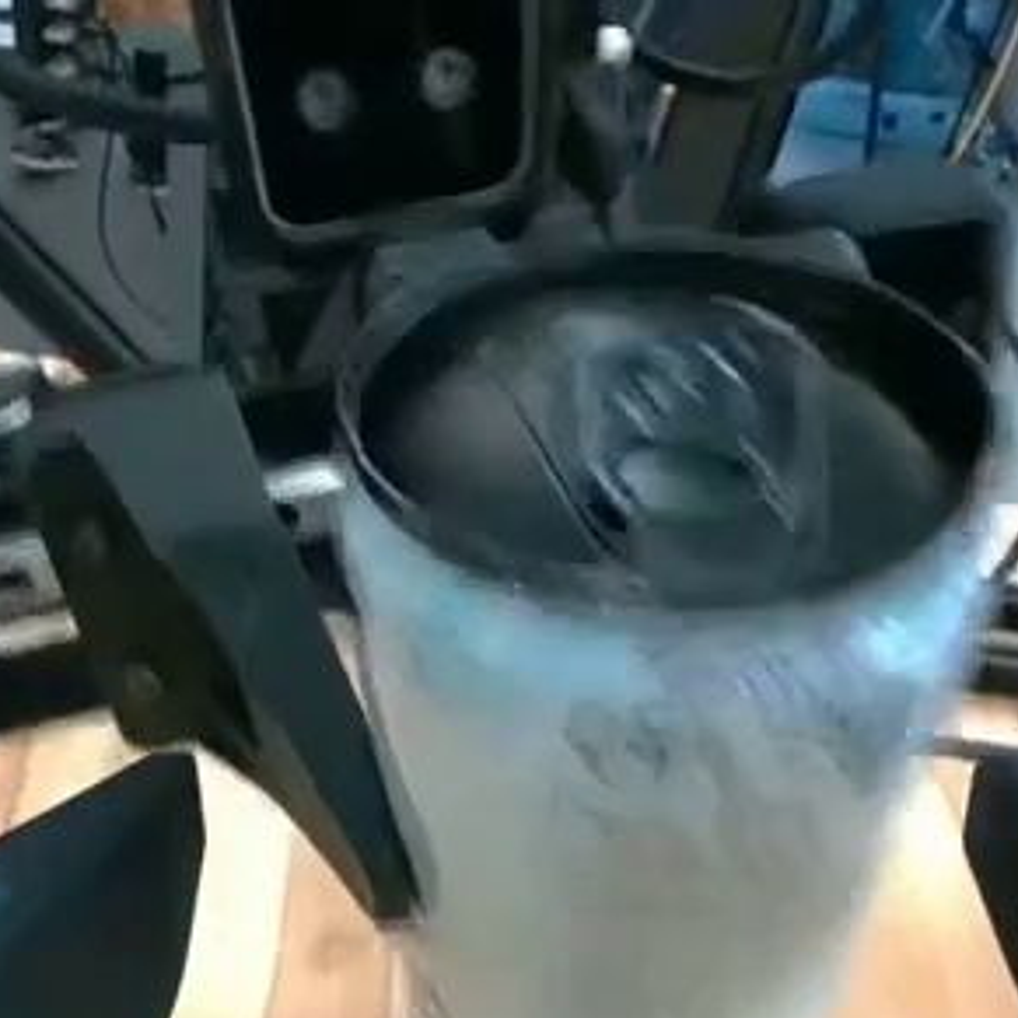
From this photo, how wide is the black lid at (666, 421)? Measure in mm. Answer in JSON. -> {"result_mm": 54}
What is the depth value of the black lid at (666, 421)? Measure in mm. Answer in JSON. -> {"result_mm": 98}
